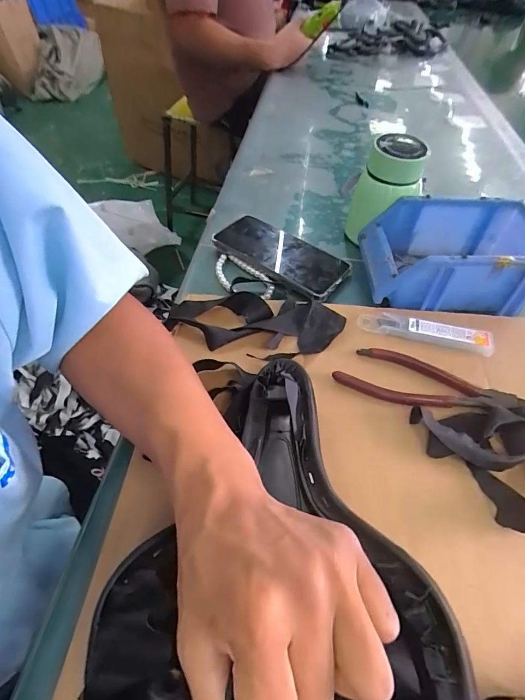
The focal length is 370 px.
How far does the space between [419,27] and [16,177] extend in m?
2.000

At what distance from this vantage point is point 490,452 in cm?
27.9

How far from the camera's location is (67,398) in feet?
3.588

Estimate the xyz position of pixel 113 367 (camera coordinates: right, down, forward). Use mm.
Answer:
(-95, 11, 236)

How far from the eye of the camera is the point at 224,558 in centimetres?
15.2

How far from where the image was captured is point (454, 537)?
0.844 ft

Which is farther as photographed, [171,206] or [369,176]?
[171,206]

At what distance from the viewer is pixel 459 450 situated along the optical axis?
0.928 feet

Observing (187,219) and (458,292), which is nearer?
(458,292)

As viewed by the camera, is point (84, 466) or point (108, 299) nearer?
point (108, 299)

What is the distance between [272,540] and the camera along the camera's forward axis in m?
0.157

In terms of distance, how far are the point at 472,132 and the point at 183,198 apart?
186.0 cm

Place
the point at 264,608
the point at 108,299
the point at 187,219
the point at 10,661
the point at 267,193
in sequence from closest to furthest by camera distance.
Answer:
the point at 264,608
the point at 108,299
the point at 10,661
the point at 267,193
the point at 187,219

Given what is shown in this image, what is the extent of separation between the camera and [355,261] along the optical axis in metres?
0.467

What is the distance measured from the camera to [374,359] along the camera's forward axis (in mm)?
348

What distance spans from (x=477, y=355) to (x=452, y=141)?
67.7 cm

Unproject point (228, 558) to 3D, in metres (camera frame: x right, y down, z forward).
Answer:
(-0.014, 0.085, 0.151)

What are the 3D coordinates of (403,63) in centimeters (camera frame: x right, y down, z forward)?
(52.9, -107.3, 138.4)

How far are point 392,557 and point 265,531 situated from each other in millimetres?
67

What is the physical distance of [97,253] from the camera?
0.724ft

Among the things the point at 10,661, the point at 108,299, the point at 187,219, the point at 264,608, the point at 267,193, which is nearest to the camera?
the point at 264,608

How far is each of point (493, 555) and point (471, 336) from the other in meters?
0.193

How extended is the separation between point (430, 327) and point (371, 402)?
0.352 feet
